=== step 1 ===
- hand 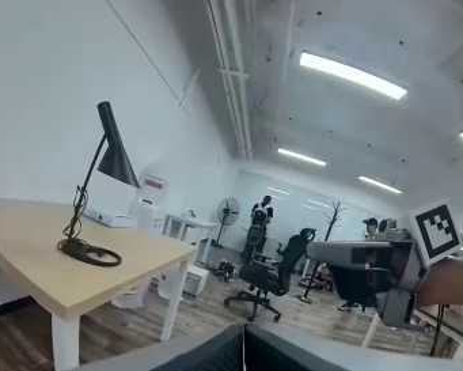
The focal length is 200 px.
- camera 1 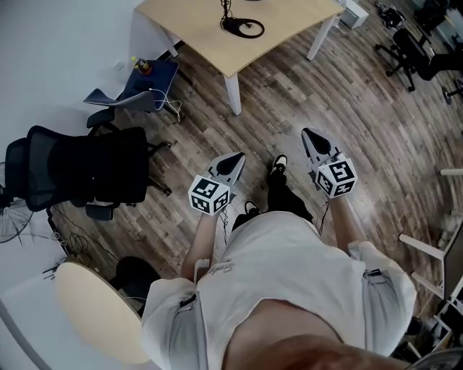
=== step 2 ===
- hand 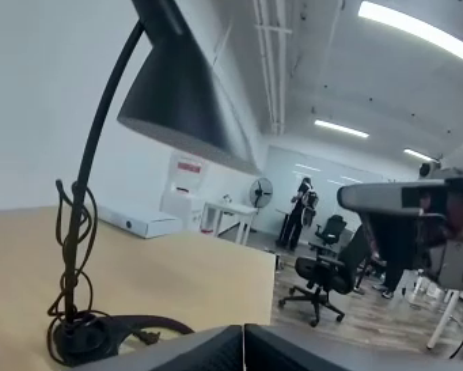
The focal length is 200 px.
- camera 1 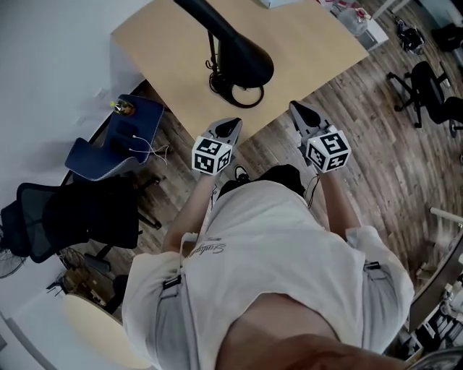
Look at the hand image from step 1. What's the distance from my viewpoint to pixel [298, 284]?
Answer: Around 3.61 meters.
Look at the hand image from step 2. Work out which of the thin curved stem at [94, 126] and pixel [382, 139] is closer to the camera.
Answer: The thin curved stem at [94, 126].
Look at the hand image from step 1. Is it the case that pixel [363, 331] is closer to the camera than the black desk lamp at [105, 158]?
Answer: No.
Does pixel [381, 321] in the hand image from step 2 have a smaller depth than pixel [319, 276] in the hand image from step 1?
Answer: Yes.
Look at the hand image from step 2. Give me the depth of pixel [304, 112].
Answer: Around 4.86 meters.
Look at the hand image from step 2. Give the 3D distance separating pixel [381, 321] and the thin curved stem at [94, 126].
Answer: Around 2.78 meters.
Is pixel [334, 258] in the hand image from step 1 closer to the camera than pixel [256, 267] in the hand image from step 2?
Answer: Yes.
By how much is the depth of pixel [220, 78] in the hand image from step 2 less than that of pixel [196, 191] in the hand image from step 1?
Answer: 1.65 meters.
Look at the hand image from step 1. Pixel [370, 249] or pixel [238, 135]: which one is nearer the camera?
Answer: Pixel [370, 249].
